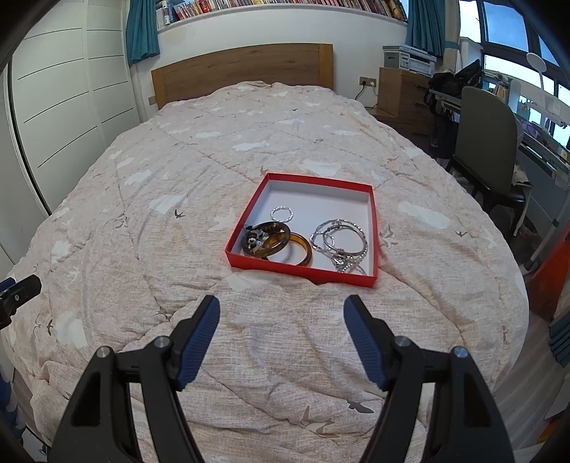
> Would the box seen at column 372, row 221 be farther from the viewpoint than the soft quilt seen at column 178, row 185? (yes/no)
no
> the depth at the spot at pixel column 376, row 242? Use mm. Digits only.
297
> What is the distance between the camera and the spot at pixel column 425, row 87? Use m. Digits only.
1.133
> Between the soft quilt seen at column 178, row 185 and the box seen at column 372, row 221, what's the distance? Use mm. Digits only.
437
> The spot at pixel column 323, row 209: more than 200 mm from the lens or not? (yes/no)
yes
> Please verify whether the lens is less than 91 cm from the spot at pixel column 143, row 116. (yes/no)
no
